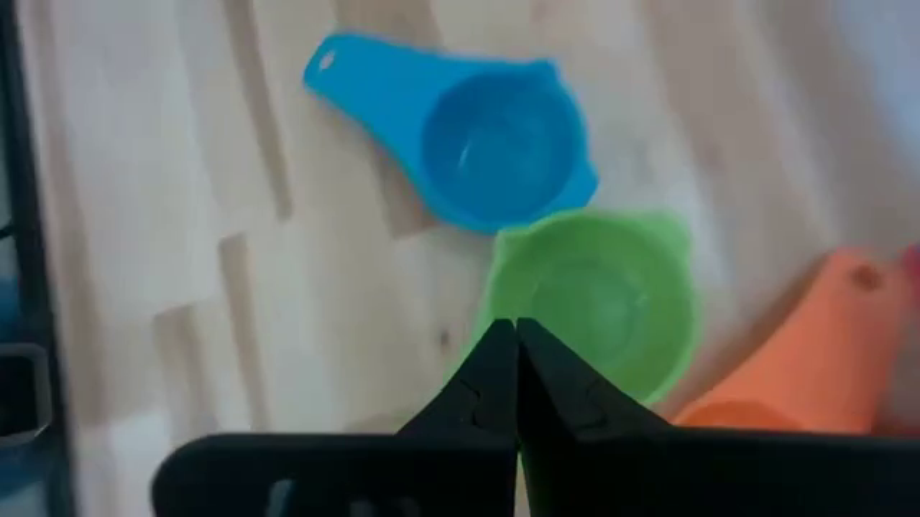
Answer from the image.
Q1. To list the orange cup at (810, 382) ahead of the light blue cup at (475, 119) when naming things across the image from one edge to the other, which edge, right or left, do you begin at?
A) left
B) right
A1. B

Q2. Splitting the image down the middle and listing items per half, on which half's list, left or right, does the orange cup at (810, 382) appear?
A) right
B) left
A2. A

